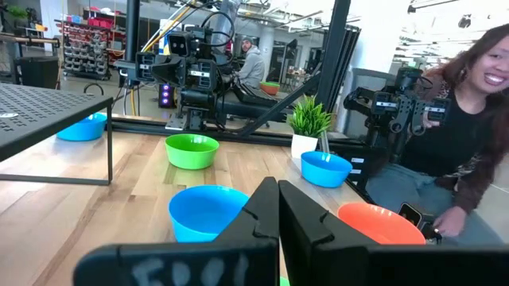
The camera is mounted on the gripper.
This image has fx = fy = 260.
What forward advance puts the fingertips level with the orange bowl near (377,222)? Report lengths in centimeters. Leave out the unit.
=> 30.5
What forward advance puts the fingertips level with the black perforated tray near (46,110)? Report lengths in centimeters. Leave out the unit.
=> 20.1
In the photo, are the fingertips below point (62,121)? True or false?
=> True.
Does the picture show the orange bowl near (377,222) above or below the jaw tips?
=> Below.
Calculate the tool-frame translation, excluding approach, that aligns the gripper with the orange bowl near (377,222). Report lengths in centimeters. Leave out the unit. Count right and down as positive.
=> [21.4, 24.4]
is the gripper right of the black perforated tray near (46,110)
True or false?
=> True.
